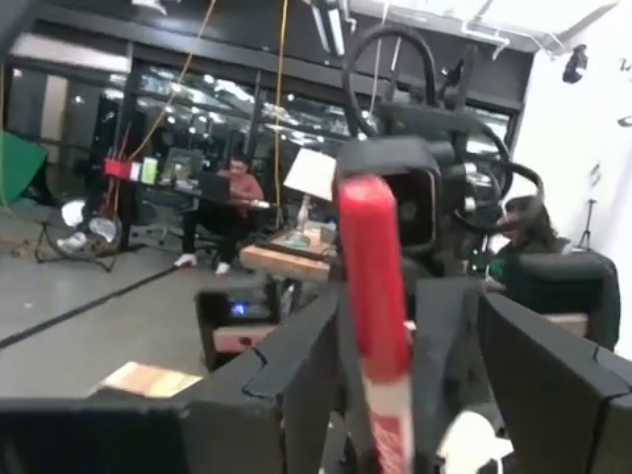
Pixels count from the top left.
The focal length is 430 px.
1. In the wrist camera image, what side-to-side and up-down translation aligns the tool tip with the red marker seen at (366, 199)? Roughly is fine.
Left by 0.01 metres, up by 0.03 metres
